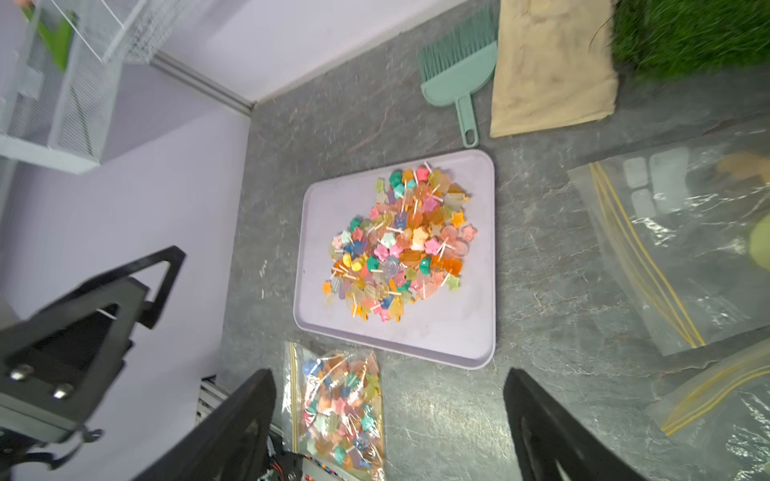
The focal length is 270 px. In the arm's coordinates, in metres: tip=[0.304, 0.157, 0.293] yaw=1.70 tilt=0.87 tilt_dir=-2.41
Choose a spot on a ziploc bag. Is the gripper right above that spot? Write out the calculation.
Ziploc bag: at (677, 201)
Going straight down, the gripper lands at: (518, 325)
Gap right in the image ≈ 0.152 m
Gap up in the image ≈ 0.117 m
Image right, in the arm's axes = (cos(yaw), sin(yaw)) = (cos(1.70), sin(1.70)) = (-0.129, 0.992)
Image up, in the arm's axes = (-sin(yaw), cos(yaw)) = (-0.992, -0.129)
Move = gap right × image right + gap up × image up = 0.152 × (-0.129, 0.992) + 0.117 × (-0.992, -0.129) = (-0.136, 0.136) m
Goal = tip + move = (0.304, 0.157) + (-0.136, 0.136) = (0.168, 0.293) m
Length of the move = √((-0.136)² + 0.136²) = 0.192 m
Lined up (within 0.02 m)? 0.192 ≥ 0.02, so no
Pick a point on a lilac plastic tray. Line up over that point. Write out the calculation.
Lilac plastic tray: at (445, 329)
Going straight down, the gripper lands at: (518, 325)
Gap right in the image ≈ -0.092 m
Gap up in the image ≈ -0.009 m
Image right, in the arm's axes = (cos(yaw), sin(yaw)) = (cos(1.70), sin(1.70)) = (-0.129, 0.992)
Image up, in the arm's axes = (-sin(yaw), cos(yaw)) = (-0.992, -0.129)
Move = gap right × image right + gap up × image up = -0.092 × (-0.129, 0.992) + (-0.009) × (-0.992, -0.129) = (0.021, -0.090) m
Goal = tip + move = (0.304, 0.157) + (0.021, -0.090) = (0.325, 0.067) m
Length of the move = √(0.021² + (-0.090)²) = 0.092 m
Lined up before moving (within 0.02 m)? 0.092 ≥ 0.02, so no
